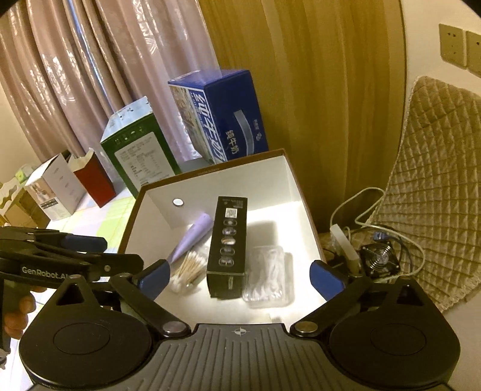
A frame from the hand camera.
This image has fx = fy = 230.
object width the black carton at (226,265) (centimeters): 4.3
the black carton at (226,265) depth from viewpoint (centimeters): 25.6
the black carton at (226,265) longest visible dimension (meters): 0.148
